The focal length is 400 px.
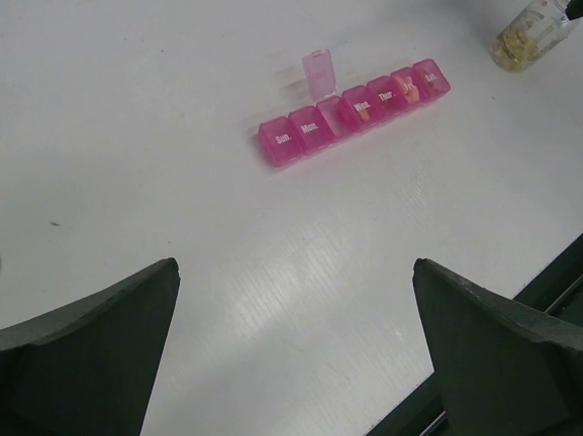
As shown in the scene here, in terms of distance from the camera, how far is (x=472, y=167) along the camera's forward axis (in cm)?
39.3

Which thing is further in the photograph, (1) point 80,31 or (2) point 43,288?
(1) point 80,31

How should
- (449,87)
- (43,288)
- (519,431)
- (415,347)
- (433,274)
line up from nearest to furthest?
(519,431) → (433,274) → (43,288) → (415,347) → (449,87)

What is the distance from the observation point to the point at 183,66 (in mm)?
359

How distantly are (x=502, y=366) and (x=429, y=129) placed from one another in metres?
0.345

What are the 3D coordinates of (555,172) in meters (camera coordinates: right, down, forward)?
(0.277, -0.048, 0.412)

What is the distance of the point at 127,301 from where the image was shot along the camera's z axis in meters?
0.107

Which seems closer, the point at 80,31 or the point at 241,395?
the point at 241,395

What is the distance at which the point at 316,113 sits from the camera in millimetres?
348

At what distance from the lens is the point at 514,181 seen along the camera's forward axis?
398mm

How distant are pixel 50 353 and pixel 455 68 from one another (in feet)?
1.484

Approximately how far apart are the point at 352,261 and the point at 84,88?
270mm

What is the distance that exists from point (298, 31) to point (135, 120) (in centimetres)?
18.1

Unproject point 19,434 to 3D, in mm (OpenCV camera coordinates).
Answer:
(-47, 38, 68)

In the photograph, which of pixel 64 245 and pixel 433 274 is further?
pixel 64 245

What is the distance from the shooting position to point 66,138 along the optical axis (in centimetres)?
32.2

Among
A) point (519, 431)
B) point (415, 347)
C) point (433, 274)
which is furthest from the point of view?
point (415, 347)

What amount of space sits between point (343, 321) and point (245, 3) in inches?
12.38

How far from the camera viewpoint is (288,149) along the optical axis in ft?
1.096

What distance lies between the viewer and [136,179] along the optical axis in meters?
0.325

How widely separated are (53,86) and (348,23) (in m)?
0.283

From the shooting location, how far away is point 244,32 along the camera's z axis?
38.1 cm

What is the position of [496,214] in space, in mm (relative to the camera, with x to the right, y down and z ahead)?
(199, -3, 383)
